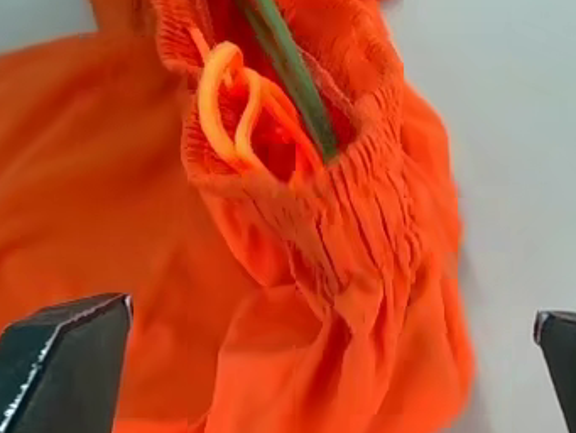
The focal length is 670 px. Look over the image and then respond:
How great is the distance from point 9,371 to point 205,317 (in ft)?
0.549

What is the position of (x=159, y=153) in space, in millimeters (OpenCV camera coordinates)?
(-58, -28, 306)

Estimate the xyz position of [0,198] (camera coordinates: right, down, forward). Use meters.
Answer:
(-0.128, -0.008, 0.298)

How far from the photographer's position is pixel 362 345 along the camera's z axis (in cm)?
15.5

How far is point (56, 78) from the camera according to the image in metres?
0.331

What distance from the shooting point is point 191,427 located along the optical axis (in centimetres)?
21.0

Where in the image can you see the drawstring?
(228, 102)

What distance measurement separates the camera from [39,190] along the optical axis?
0.299m

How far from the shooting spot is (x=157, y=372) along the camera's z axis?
0.733 feet

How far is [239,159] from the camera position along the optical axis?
0.516 ft

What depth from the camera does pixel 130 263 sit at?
24.8 centimetres

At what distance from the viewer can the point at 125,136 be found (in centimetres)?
31.1
